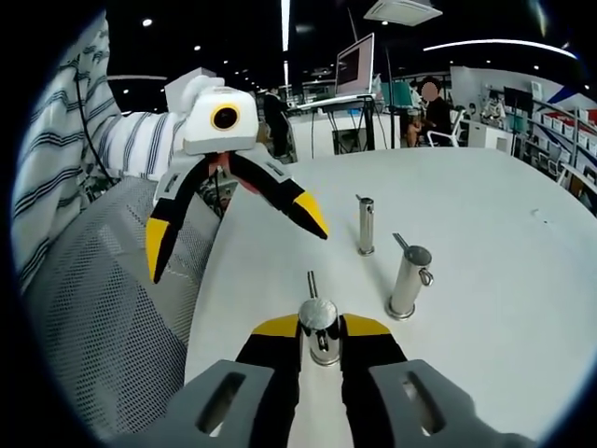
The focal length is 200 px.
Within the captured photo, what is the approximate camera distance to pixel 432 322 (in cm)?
12.8

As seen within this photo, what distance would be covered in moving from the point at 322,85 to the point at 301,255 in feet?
17.498

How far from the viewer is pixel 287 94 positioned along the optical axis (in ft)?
13.667

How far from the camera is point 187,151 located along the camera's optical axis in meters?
0.154

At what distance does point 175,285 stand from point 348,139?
2484 millimetres

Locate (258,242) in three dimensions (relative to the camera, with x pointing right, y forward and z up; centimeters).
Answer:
(-6.9, 25.6, -1.8)

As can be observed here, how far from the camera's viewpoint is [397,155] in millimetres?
496

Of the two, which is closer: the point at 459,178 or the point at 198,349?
the point at 198,349

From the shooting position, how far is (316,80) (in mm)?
3997

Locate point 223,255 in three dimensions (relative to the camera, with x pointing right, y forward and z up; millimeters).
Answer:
(-117, 244, -35)

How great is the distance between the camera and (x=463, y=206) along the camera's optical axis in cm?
25.3

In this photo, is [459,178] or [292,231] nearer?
[292,231]

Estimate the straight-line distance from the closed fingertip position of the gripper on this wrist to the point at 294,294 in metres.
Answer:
0.057

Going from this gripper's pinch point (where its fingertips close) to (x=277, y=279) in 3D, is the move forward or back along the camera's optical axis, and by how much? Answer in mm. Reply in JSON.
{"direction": "forward", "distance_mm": 72}

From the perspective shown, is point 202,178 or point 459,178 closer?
point 202,178

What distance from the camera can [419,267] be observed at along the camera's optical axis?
0.342ft

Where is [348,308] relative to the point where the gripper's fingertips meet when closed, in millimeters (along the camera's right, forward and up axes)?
(28, 33, -7)

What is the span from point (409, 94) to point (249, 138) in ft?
5.948

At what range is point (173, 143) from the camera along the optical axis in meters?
0.196

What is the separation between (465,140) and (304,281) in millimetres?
3669

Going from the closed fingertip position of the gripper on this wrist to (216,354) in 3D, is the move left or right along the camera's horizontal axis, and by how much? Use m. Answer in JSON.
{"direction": "left", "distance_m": 0.085}

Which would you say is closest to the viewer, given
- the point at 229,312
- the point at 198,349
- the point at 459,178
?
the point at 198,349

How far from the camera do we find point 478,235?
0.638ft

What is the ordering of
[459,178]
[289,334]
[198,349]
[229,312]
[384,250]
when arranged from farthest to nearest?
[459,178] → [384,250] → [229,312] → [198,349] → [289,334]

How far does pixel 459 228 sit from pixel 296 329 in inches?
9.79

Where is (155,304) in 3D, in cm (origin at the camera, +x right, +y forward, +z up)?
(-18.0, 16.3, -8.8)

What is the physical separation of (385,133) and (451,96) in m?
4.117
